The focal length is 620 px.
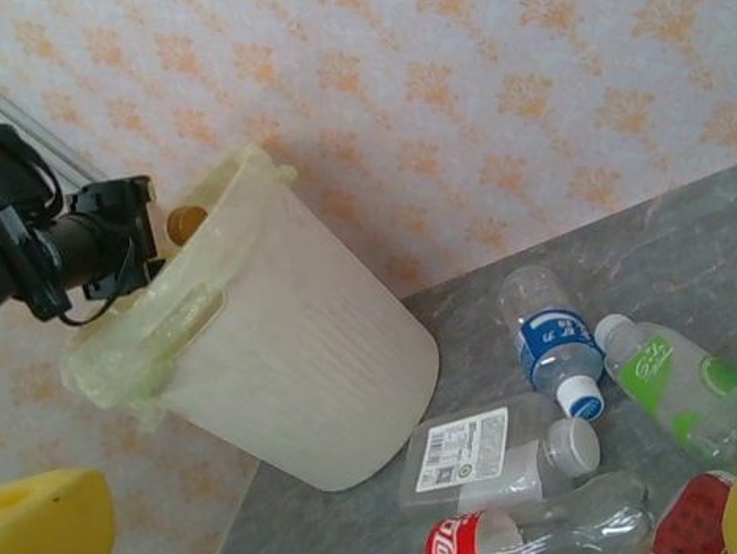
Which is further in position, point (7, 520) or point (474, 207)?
point (474, 207)

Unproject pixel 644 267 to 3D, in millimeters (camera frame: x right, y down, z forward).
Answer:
(252, -9, 543)

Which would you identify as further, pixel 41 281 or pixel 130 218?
pixel 130 218

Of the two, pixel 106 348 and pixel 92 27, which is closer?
pixel 106 348

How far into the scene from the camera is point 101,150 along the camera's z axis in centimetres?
84.7

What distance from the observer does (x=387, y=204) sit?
29.22 inches

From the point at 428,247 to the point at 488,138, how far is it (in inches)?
7.41

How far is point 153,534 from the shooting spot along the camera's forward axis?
819 mm

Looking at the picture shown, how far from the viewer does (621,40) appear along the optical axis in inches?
19.78

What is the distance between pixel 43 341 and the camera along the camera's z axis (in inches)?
31.53

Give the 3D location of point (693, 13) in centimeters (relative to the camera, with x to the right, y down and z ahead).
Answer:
(25.9, -21.1, 46.6)

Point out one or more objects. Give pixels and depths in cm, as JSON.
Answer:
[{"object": "bin", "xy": [300, 349], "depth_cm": 56.7}]

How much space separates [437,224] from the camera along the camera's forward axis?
738 mm

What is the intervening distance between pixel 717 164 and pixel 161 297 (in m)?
0.508

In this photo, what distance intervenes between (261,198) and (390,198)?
0.215m

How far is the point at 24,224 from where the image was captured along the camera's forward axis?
0.457 m

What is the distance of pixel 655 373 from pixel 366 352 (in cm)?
28.7

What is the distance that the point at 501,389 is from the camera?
584mm
